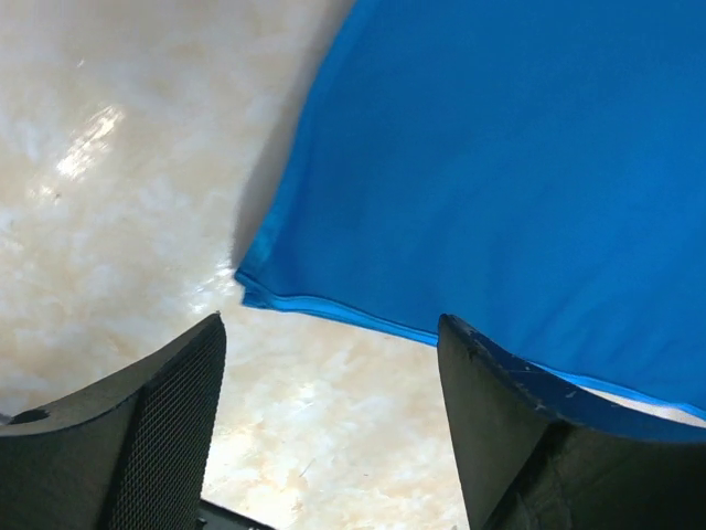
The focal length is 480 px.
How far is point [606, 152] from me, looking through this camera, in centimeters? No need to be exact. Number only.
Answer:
25
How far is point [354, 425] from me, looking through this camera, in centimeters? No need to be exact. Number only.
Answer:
31
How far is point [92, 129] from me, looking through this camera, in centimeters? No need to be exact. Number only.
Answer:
17
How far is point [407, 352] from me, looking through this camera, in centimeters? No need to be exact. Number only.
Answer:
29
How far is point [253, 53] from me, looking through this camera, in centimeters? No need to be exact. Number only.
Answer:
17
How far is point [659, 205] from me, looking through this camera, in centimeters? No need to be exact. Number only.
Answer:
28
